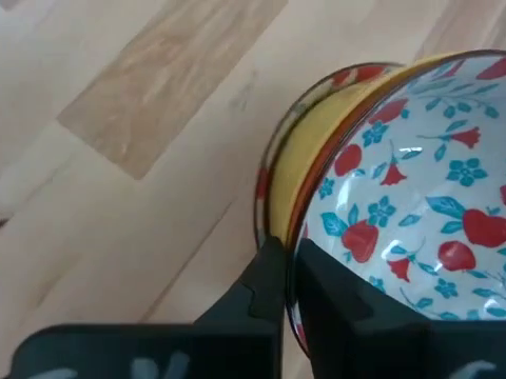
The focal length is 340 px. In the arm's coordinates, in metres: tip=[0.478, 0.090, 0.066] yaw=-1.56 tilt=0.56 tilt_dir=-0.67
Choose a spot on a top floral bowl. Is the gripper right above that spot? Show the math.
Top floral bowl: pixel (441, 201)
Where the gripper would land: (224, 237)
Offset right in the picture ~ 0.078 m
Offset up in the picture ~ 0.018 m
Picture right, in the arm's axes = (cos(yaw), sin(yaw)) = (cos(-1.56), sin(-1.56)) = (0.011, -1.000)
Picture up, in the arm's axes = (-sin(yaw), cos(yaw)) = (1.000, 0.011)
Move = offset right * picture right + offset up * picture up = 0.078 * (0.011, -1.000) + 0.018 * (1.000, 0.011) = (0.019, -0.078) m
New position = tip + move = (0.478, 0.090) + (0.019, -0.078) = (0.497, 0.012) m
Distance to move = sqrt(0.019**2 + (-0.078)**2) = 0.080 m
Lined up (within 0.02 m)? 0.080 >= 0.02, so no
